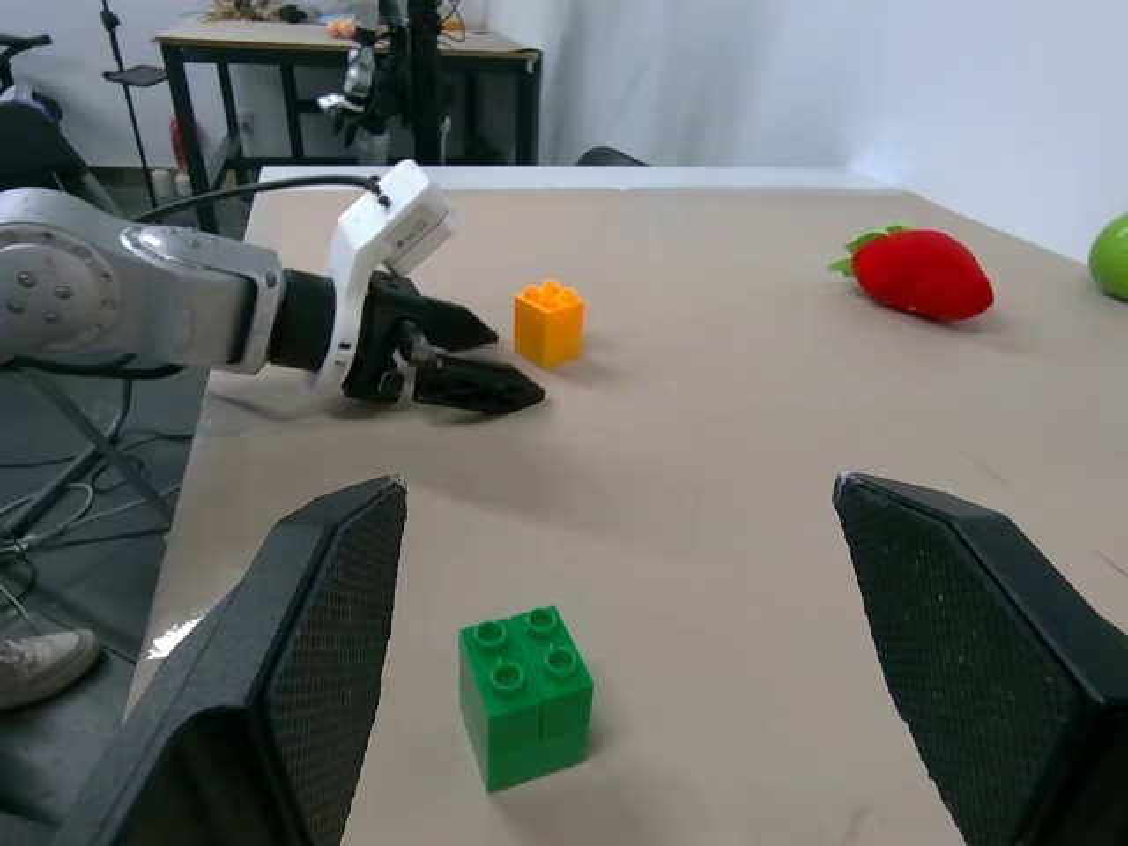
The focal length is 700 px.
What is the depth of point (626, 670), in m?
0.231
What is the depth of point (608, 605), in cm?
25.3
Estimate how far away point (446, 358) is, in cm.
34.2
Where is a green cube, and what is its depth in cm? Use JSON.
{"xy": [526, 691], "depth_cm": 18.3}
